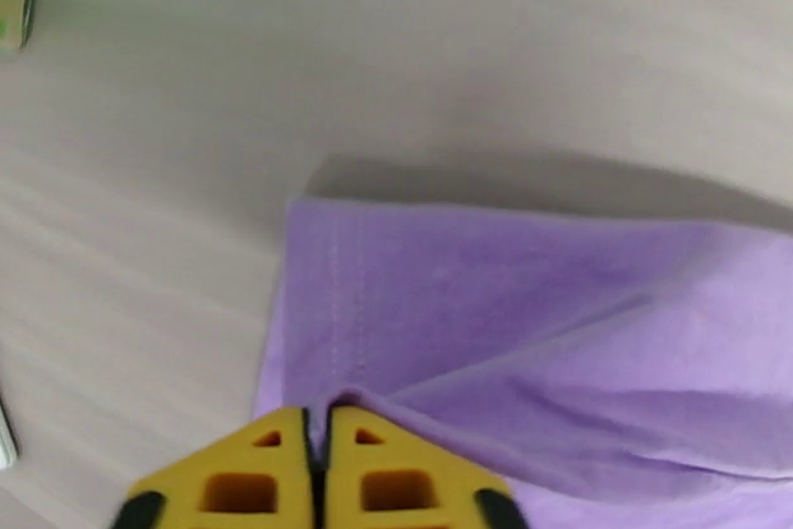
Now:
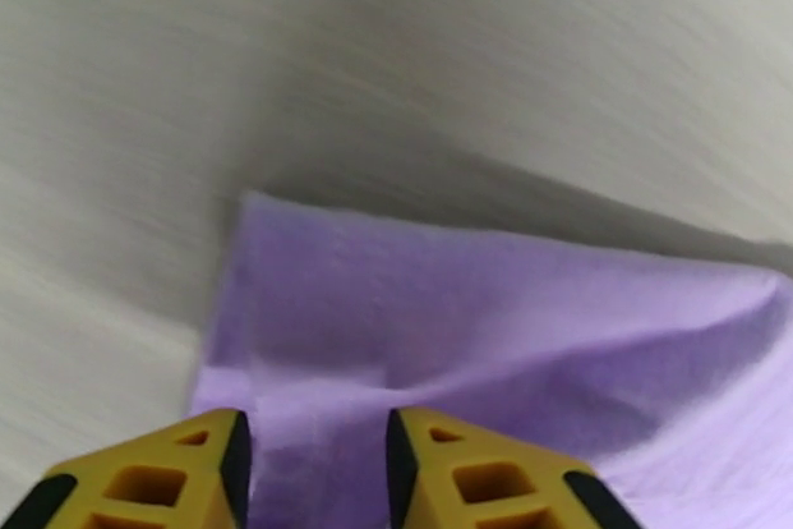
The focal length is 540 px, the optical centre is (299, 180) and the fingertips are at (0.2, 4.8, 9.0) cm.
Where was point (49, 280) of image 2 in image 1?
[172, 287]
